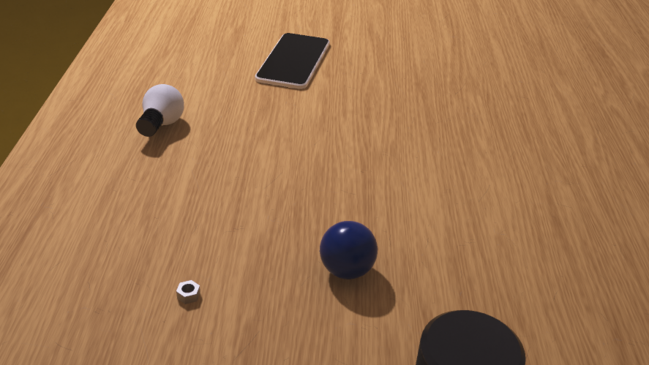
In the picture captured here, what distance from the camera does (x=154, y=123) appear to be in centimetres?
86.6

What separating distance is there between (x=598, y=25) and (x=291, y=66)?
55.9cm

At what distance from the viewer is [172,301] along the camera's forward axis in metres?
0.678

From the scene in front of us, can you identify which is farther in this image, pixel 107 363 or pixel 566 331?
pixel 566 331

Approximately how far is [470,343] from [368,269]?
19.5 centimetres

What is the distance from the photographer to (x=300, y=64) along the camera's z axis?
1052 millimetres

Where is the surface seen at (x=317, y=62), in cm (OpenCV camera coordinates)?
(-1.1, -17.6, 106.1)

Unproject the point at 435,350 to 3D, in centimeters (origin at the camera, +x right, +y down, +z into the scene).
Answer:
(7.8, 11.7, 50.4)

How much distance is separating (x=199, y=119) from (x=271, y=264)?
0.288 meters

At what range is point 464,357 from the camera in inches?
19.67

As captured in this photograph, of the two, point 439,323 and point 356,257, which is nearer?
point 439,323

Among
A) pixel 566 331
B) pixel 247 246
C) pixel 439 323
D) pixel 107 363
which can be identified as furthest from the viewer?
pixel 247 246

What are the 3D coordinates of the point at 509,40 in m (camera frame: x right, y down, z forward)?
(0.300, -0.230, 1.170)

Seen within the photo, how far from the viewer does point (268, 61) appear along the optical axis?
3.467 ft

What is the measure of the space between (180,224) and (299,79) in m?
0.335

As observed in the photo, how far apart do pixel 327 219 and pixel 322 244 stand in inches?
3.65

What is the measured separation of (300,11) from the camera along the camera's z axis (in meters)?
1.225

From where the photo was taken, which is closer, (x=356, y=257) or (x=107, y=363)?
(x=107, y=363)

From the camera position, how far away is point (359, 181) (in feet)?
2.765

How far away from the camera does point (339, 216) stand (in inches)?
31.12

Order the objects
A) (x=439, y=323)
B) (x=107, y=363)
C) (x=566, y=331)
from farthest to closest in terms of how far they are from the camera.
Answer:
(x=566, y=331) → (x=107, y=363) → (x=439, y=323)

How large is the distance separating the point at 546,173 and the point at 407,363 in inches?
13.93

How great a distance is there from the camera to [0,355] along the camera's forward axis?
2.031 feet
